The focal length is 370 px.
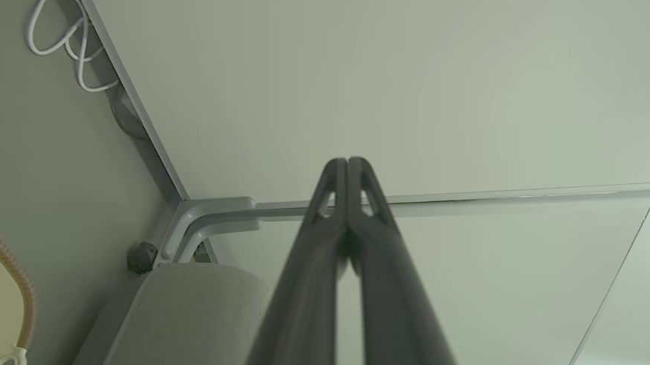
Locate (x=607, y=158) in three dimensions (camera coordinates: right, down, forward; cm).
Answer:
(64.3, -5.2, 76.8)

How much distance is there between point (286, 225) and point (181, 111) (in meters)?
0.41

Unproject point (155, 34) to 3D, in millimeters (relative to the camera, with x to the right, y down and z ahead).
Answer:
(-308, -271, 667)

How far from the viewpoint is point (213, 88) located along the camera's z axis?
738mm

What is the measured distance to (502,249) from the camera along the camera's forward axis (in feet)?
3.27

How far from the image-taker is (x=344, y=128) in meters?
0.78

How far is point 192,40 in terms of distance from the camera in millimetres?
669

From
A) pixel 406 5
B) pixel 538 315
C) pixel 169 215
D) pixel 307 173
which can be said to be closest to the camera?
pixel 406 5

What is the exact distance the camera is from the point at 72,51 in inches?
27.27

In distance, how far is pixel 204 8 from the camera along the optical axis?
62.7cm

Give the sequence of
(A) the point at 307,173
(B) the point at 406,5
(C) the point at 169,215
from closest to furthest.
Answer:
(B) the point at 406,5, (A) the point at 307,173, (C) the point at 169,215

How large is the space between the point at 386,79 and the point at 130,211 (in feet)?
2.09

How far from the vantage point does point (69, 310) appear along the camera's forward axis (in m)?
0.69

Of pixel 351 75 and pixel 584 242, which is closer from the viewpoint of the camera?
pixel 351 75

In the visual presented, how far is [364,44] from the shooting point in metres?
0.65

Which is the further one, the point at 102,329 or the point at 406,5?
the point at 102,329

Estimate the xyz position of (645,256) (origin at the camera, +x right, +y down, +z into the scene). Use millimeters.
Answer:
(898, 213, 956)

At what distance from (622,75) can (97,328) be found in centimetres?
106.8

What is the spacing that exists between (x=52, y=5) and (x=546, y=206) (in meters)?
1.12

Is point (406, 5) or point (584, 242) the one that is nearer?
point (406, 5)

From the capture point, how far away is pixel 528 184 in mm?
843

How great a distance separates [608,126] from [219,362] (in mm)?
858

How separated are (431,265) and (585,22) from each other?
73.1 centimetres
